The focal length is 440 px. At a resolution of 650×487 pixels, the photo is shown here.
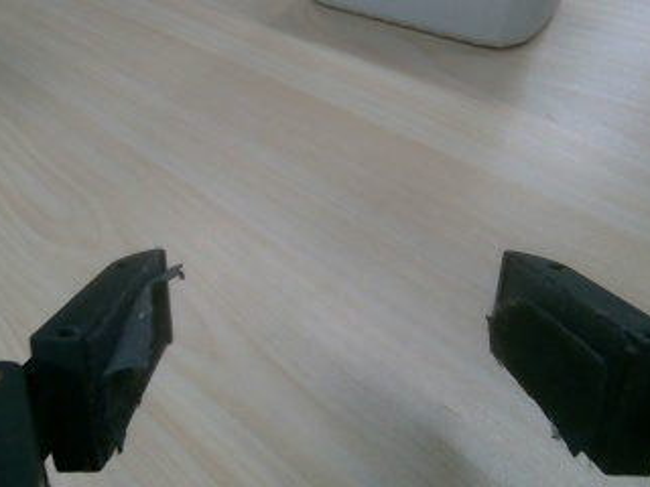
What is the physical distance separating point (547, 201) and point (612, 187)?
26 mm

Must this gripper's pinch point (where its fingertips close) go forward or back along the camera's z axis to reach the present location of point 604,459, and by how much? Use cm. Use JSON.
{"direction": "back", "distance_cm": 4.0}

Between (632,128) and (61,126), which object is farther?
(61,126)

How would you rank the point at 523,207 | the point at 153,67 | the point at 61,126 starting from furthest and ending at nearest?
the point at 153,67 → the point at 61,126 → the point at 523,207

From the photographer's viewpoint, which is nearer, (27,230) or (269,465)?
(269,465)

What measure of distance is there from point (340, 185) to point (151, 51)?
164mm

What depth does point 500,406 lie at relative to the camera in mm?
137

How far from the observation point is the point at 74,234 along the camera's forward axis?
0.186m

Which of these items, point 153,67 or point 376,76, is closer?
point 376,76

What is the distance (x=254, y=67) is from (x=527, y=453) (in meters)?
0.219

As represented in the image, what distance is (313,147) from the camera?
0.206 m

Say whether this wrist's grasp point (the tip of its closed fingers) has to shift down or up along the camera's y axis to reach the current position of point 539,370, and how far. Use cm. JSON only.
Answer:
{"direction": "down", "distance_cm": 1.7}

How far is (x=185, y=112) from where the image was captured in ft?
0.746

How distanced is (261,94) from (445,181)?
0.355 feet

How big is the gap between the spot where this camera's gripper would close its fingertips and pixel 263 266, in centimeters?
6.2

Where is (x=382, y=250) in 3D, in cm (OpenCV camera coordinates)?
(2.2, 0.3, 17.1)

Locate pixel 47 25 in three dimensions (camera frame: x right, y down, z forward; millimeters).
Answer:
(-196, -154, 294)

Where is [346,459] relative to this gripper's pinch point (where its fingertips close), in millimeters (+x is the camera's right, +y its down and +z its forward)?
(6, 57, 18)

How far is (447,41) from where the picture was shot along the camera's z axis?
0.807 ft

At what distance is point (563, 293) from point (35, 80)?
0.992ft

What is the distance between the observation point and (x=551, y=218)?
0.175 m

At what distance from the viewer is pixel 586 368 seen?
74mm

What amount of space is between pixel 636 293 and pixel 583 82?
114 mm

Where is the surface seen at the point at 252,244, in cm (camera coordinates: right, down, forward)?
(-2.9, 0.0, 17.7)

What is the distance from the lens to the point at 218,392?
0.470 feet

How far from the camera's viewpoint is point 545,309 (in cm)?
8.5

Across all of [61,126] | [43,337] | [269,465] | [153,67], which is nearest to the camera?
[43,337]
